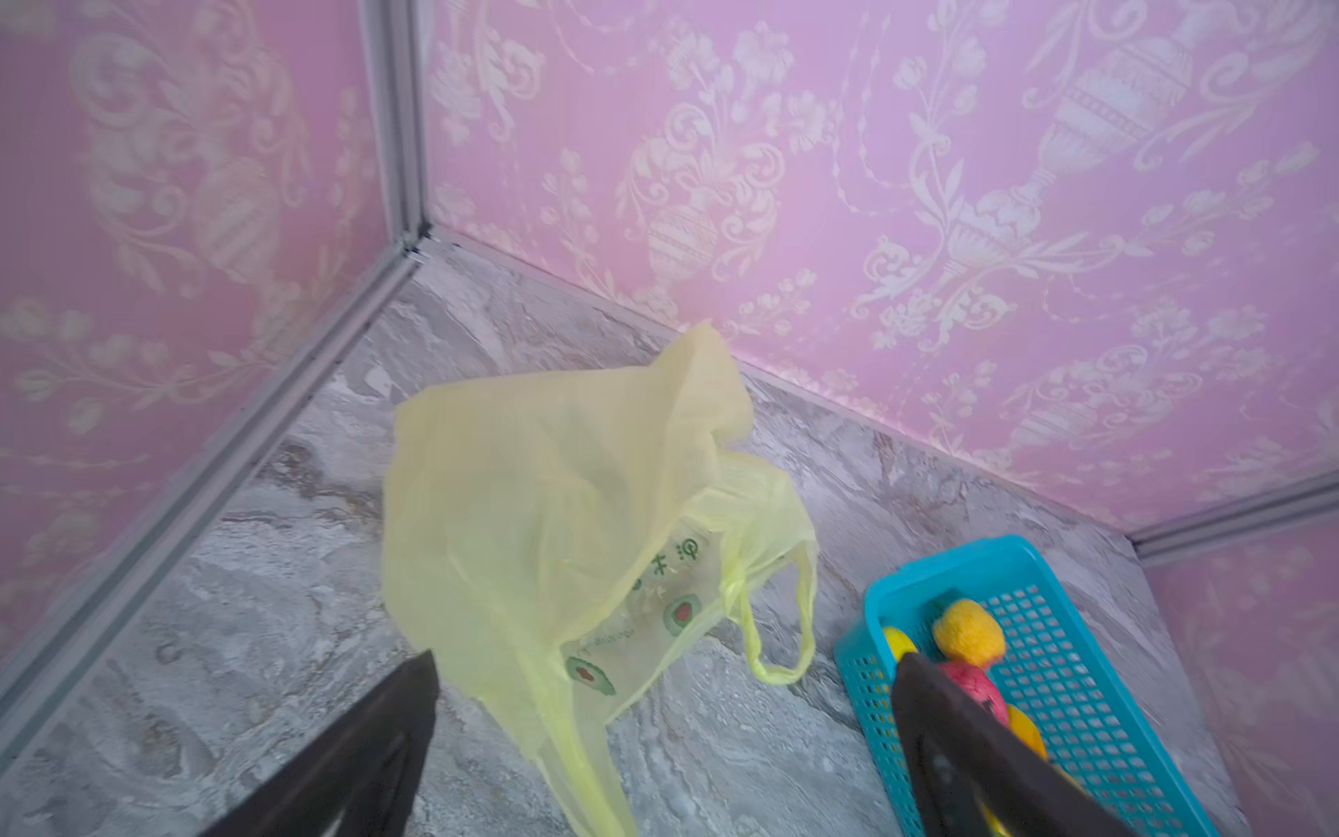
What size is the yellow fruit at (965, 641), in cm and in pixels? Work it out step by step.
Real size ≈ 6.0 cm
Edges: (949, 658), (991, 616)
Size in the image = √((991 - 949)² + (658 - 616)²) = 59 px
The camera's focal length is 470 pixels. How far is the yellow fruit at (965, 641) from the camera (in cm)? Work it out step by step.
Depth = focal length × real size / size in the image = 470 × 6.0 / 59 = 47.8 cm
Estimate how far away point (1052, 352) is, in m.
0.559
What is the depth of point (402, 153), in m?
0.524
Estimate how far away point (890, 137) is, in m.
0.435
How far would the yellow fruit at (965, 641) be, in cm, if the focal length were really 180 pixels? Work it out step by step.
Depth = focal length × real size / size in the image = 180 × 6.0 / 59 = 18.3 cm
